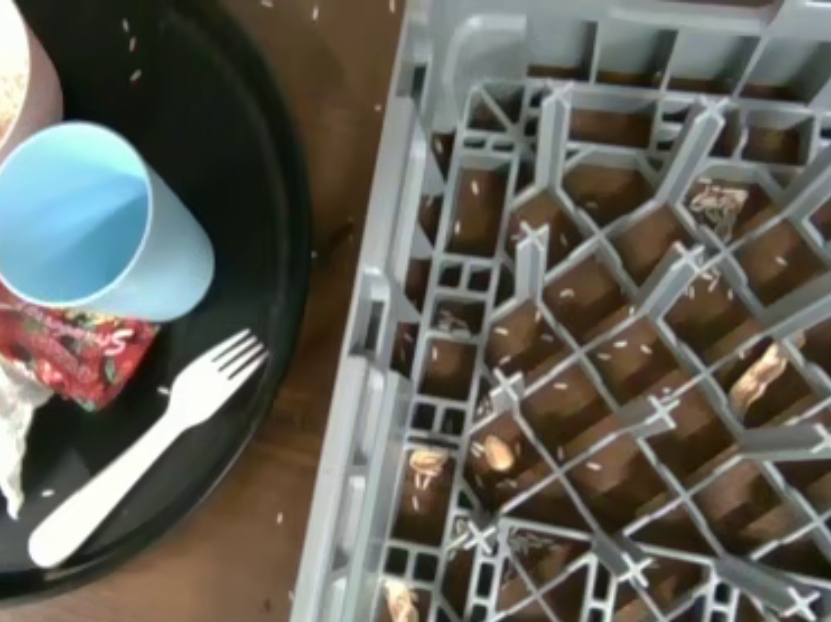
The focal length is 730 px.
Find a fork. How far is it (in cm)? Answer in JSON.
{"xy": [213, 377], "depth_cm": 35.9}
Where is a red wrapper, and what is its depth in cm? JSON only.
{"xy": [79, 347], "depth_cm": 36.3}
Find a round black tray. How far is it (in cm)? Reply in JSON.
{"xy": [200, 112], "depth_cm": 38.2}
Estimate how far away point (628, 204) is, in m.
0.337
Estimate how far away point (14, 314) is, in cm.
35.3
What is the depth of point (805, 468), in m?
0.317
